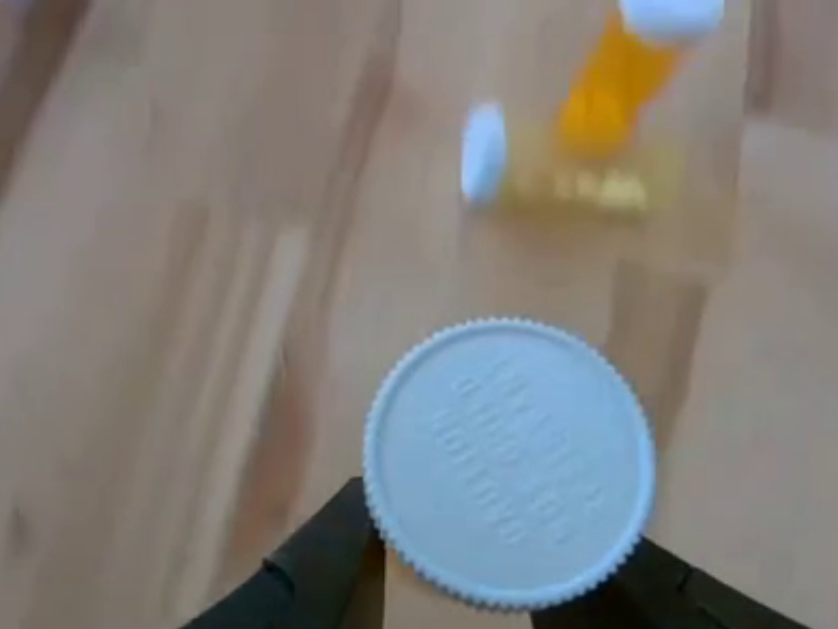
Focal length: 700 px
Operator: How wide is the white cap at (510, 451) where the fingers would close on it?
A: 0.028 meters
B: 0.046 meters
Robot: A
